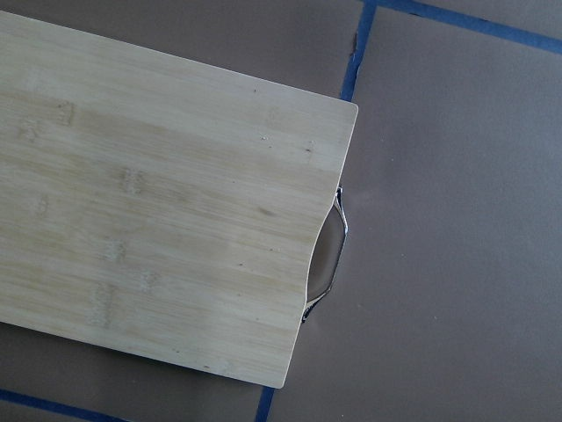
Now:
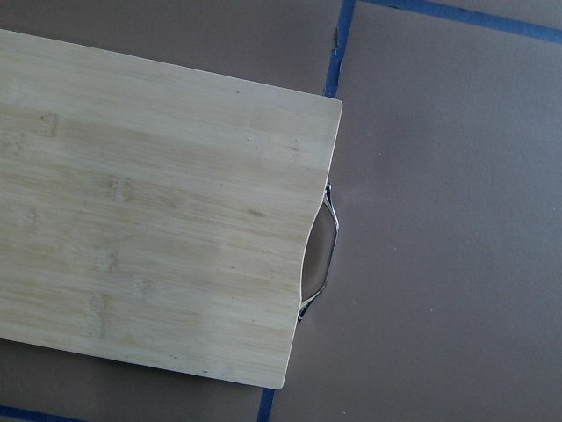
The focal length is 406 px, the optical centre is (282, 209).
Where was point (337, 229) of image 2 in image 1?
[346, 232]
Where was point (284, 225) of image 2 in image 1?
[293, 225]
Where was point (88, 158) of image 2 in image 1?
[102, 149]
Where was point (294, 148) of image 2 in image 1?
[308, 149]
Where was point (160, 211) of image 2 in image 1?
[171, 205]
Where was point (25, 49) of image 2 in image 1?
[46, 37]
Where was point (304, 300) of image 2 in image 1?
[309, 301]
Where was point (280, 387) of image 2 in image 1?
[280, 386]
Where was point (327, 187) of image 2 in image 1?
[339, 190]
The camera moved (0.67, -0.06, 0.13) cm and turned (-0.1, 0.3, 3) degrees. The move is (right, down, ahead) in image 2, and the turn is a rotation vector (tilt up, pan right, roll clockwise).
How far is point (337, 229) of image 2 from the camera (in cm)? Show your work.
Match in image 1: (346, 232)
Lens distortion: small
With the camera's turn undone = (346, 232) rotated by (0.1, -0.3, -3) degrees = (345, 228)
Disparity in x = 345 - 337 = 8 px, too small to triangulate
Depth by eye ≈ 34.2 cm
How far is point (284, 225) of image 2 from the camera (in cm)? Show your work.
Match in image 1: (293, 225)
Lens distortion: small
With the camera's turn undone = (293, 225) rotated by (0.1, -0.3, -3) degrees = (292, 224)
Disparity in x = 292 - 284 = 8 px, too small to triangulate
Depth by eye ≈ 33.0 cm
